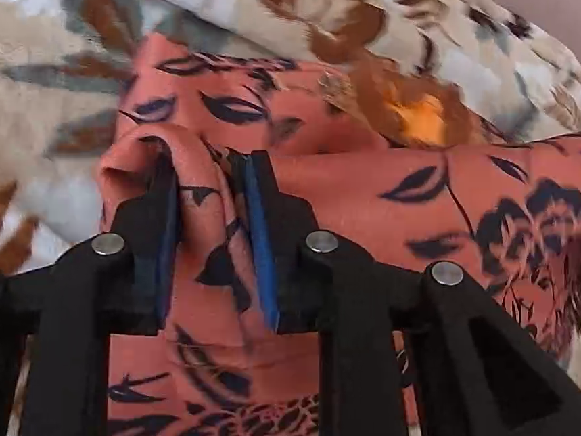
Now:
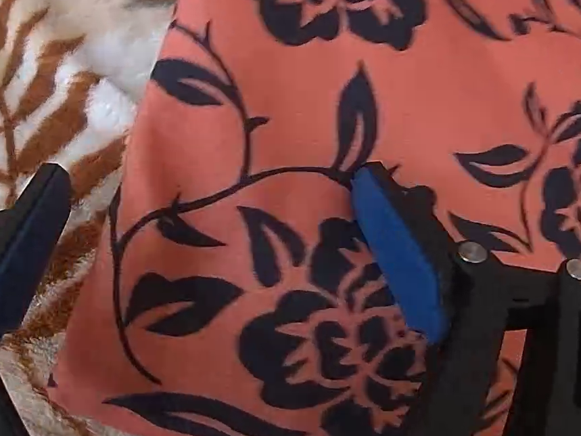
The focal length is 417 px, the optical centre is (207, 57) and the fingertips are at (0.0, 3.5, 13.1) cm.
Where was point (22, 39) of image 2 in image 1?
out of view
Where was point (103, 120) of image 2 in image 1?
[44, 253]
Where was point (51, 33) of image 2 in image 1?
out of view
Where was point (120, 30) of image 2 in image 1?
[44, 177]
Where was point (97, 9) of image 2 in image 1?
[23, 156]
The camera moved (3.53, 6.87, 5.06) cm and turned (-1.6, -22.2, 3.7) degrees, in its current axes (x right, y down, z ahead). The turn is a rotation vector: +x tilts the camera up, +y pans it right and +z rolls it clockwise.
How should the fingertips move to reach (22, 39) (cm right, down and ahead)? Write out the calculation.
In image 1: out of view, so can't triangulate
Estimated depth ≈ 15.5 cm
Right of the camera ≈ -7.4 cm
Down from the camera ≈ -0.7 cm
Offset = (right, down, depth) − fingertips = (-7.4, -0.7, 15.5) − (0.0, 3.5, 13.1) = (-7.4, -4.2, 2.4) cm
Between the fingers? no
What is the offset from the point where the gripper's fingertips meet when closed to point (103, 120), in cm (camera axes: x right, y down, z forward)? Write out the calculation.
In image 1: (44, 253)
Lens distortion: too large to triangulate
Estimated depth ≈ 13.8 cm
Right of the camera ≈ -3.6 cm
Down from the camera ≈ 2.2 cm
Offset = (right, down, depth) − fingertips = (-3.6, 2.2, 13.8) − (0.0, 3.5, 13.1) = (-3.6, -1.3, 0.7) cm
Between the fingers? maybe
